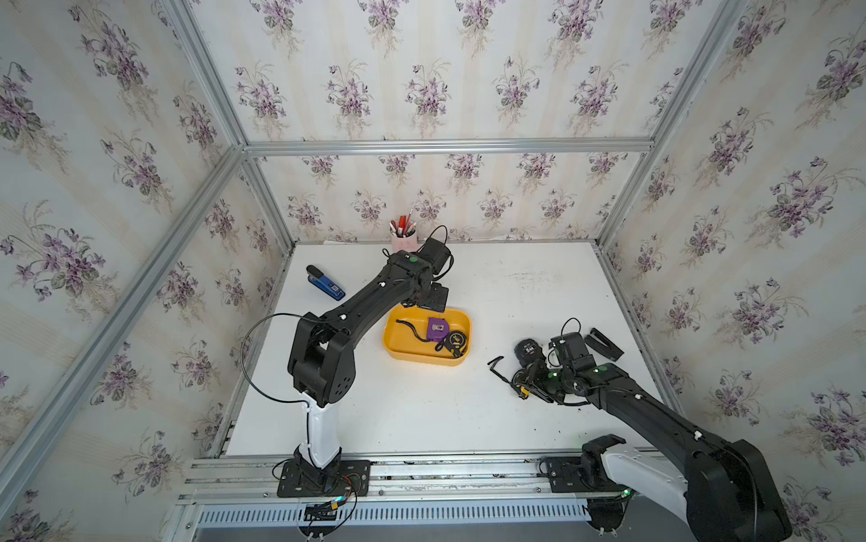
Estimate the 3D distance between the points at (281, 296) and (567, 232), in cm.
105.2
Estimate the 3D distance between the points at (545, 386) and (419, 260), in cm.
41.6
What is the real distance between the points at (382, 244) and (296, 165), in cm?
40.0
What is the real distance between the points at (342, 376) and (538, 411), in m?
0.567
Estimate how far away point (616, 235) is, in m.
1.211
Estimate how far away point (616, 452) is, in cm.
61.7
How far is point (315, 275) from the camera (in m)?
1.072
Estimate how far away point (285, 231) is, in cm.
119.9
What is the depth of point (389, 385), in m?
0.928
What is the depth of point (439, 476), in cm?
76.4
